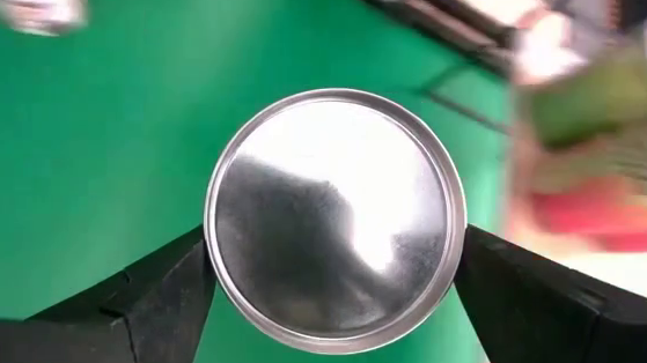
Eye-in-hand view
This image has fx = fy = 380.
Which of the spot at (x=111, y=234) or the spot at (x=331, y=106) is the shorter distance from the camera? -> Pretty sure it's the spot at (x=331, y=106).
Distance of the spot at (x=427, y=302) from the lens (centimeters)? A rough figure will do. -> Looks like 9 cm.
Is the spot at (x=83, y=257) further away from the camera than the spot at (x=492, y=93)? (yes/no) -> No
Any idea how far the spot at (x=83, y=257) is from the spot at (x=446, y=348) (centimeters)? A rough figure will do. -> About 36 cm apart.
